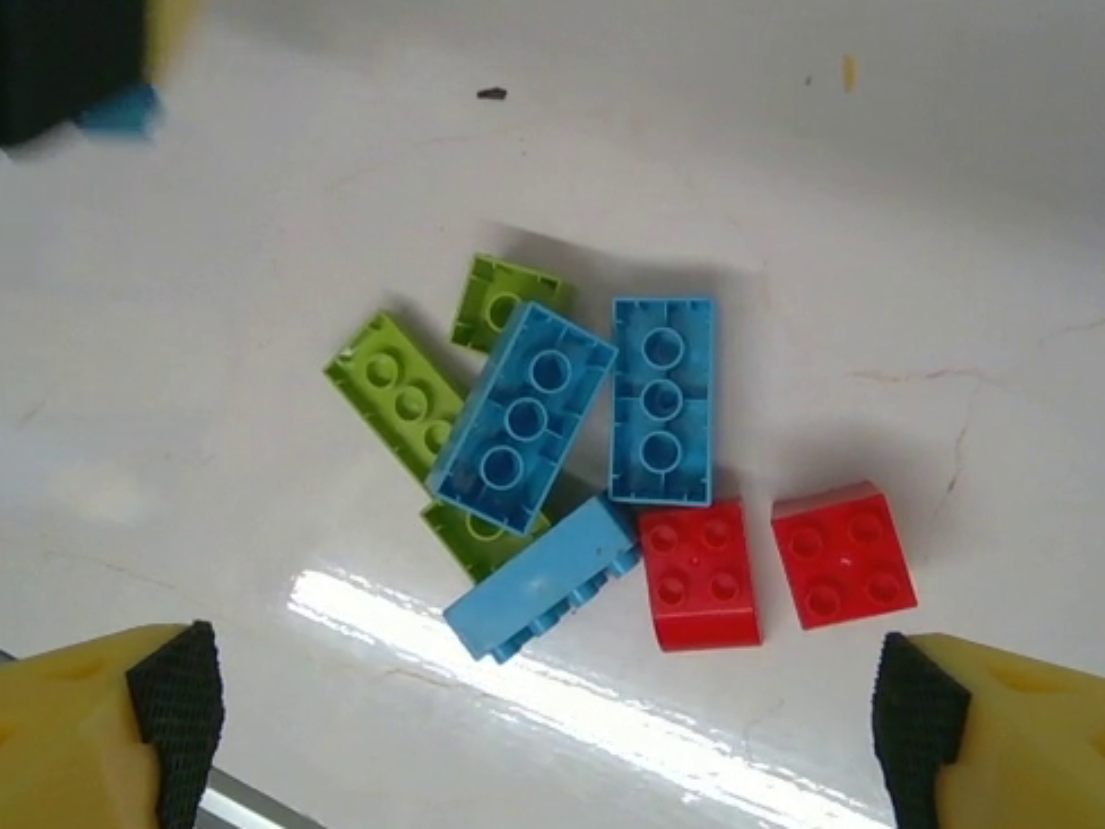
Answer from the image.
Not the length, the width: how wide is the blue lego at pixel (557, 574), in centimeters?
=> 2.5 cm
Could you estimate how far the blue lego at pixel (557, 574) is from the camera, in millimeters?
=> 271 mm
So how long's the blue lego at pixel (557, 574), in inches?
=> 2.6 in
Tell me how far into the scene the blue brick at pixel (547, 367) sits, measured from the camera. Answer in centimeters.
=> 27.2 cm
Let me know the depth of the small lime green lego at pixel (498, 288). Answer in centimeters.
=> 29.2 cm
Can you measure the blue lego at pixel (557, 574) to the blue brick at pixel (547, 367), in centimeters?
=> 6.3 cm
